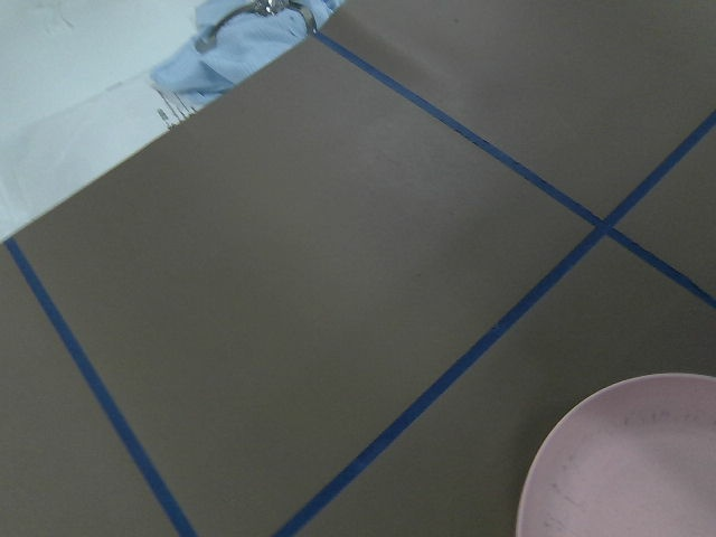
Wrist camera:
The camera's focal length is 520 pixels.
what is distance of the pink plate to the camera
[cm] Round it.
36 cm.

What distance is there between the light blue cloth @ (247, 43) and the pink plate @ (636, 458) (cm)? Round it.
65 cm.

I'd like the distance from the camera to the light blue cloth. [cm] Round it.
70 cm.

